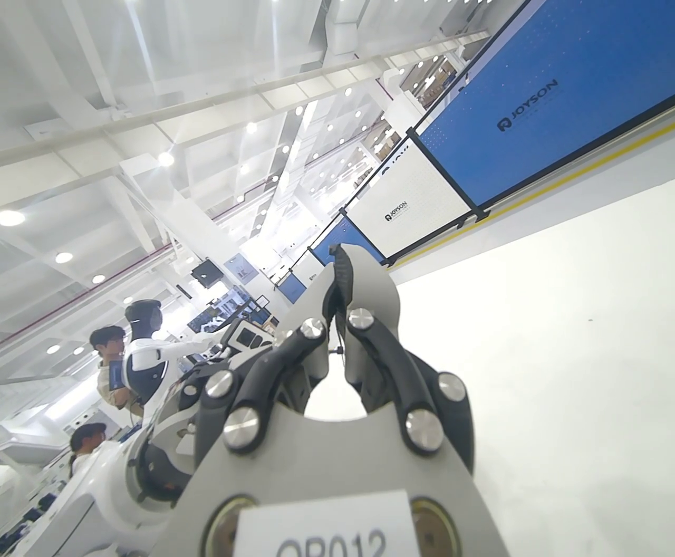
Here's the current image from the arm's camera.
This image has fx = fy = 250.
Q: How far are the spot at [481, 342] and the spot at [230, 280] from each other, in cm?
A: 581.8 cm
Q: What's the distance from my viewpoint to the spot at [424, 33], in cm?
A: 842.7 cm
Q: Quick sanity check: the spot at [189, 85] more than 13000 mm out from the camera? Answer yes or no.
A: no
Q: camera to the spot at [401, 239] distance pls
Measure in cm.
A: 312.1 cm
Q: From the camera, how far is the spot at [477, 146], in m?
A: 2.038 m
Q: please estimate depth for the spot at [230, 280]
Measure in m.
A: 5.444 m
